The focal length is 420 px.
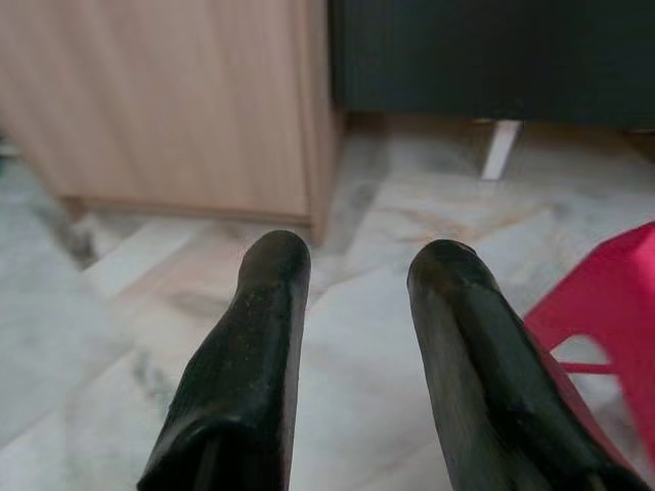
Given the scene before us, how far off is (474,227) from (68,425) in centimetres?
84.9

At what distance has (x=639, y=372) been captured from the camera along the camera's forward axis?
0.889 ft

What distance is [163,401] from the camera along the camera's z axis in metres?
0.685

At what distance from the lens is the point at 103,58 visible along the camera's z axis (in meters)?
0.622

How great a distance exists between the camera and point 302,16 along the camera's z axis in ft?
1.798

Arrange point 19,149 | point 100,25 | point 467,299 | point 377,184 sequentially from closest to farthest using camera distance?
point 467,299
point 100,25
point 19,149
point 377,184

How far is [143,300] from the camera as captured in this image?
813mm

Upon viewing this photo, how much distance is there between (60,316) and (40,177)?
0.292 m

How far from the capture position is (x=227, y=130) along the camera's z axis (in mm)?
693

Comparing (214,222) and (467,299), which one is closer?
(467,299)

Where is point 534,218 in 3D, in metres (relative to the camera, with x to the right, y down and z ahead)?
(0.458, -0.065, 0.931)

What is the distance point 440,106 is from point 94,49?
23.51 inches

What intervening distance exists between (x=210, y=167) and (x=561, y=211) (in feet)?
2.536

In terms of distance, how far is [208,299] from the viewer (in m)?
0.811

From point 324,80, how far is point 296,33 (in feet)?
0.608

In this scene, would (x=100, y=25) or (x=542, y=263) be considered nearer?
(x=100, y=25)

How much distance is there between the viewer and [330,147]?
85.2 centimetres

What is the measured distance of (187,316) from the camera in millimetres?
789

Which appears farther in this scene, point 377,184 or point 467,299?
point 377,184

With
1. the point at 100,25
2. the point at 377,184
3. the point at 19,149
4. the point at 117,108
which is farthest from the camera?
the point at 377,184

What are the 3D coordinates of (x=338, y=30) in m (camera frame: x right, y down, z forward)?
(0.012, -0.375, 0.711)

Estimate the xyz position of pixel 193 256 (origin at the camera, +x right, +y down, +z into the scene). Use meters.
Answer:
(-0.292, 0.019, 0.879)

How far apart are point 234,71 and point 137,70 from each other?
0.156 meters
